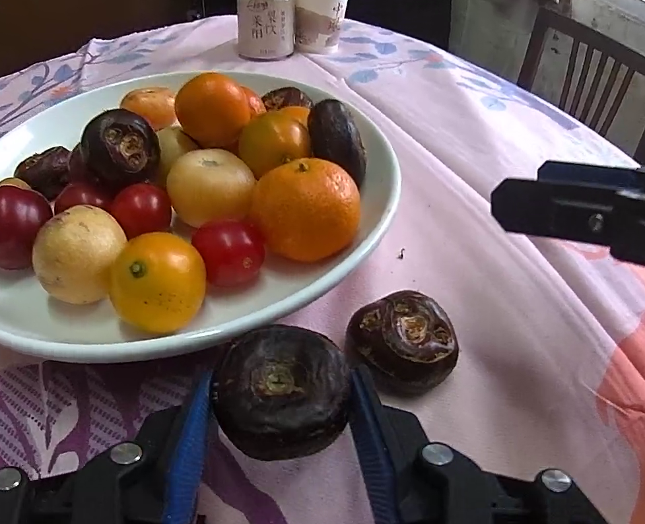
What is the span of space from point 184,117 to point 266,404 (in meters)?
0.147

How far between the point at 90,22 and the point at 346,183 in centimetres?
110.6

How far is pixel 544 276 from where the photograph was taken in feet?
0.638

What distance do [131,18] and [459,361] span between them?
1177 mm

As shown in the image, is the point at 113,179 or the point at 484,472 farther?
the point at 113,179

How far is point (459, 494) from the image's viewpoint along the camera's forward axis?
6.5 centimetres

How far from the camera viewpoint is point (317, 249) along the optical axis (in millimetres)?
164

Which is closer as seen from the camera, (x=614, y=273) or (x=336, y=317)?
(x=336, y=317)

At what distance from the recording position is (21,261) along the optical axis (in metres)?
0.149

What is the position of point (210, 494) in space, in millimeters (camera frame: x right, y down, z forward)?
(-35, 77, 114)

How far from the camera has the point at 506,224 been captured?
0.128 metres

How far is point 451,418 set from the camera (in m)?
0.141

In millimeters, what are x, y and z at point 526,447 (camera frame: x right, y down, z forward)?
(80, 69, 129)

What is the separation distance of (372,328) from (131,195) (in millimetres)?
117

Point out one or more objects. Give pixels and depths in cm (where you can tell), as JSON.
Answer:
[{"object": "drink can", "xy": [265, 20], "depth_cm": 38.3}, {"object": "dark water chestnut", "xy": [283, 388]}, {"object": "paper cup", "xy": [319, 15], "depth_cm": 40.5}]

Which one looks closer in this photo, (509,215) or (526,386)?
(509,215)

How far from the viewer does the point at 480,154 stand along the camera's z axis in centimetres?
27.7

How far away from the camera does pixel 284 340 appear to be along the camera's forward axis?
4.61 inches
